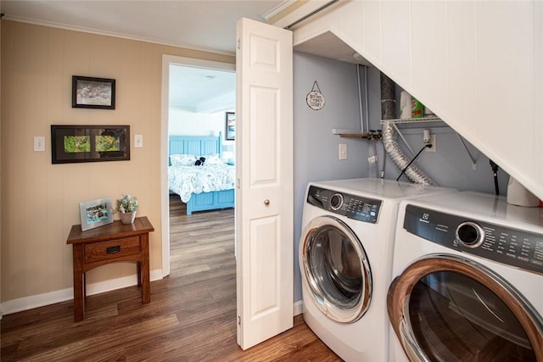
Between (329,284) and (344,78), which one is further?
(344,78)

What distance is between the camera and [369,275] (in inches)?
57.4

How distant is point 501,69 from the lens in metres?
1.02

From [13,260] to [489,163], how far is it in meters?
3.39

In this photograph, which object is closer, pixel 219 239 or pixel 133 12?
pixel 133 12

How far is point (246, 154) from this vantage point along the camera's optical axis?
1.78 meters

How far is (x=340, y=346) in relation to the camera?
1703 mm

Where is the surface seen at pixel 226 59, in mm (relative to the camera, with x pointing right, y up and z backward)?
(-473, 1264, -3025)

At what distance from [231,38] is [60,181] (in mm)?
1895

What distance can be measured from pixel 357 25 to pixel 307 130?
30.2 inches

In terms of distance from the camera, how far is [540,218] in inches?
41.9

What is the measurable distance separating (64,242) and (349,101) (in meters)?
2.64

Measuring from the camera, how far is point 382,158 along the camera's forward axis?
2.41 m

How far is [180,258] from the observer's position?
331 cm

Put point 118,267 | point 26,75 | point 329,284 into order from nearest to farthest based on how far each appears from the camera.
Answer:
point 329,284 < point 26,75 < point 118,267

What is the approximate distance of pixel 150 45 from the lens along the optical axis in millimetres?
2641

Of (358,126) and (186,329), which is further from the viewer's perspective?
(358,126)

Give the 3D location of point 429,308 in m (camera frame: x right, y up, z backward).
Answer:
(0.67, -0.54, -1.22)

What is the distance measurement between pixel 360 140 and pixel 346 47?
755 mm

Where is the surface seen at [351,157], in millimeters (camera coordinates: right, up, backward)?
(663, 196, -2402)

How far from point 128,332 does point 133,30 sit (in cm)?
235

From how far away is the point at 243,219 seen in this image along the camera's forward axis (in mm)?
1795

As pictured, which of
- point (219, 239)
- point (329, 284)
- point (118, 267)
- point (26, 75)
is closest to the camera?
point (329, 284)
